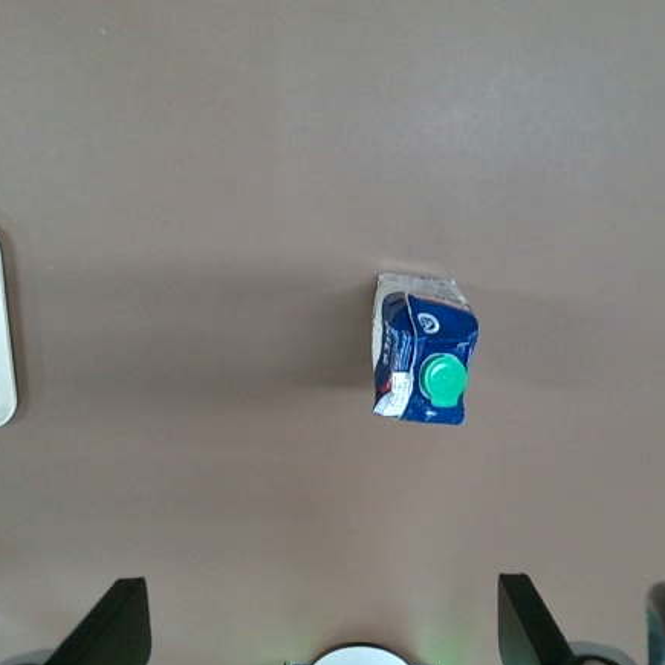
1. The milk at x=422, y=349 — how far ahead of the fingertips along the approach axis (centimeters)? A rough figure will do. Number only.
25
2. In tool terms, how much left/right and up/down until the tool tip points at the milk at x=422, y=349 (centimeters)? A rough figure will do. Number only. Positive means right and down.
[5, -4]
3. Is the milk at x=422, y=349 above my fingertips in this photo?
yes
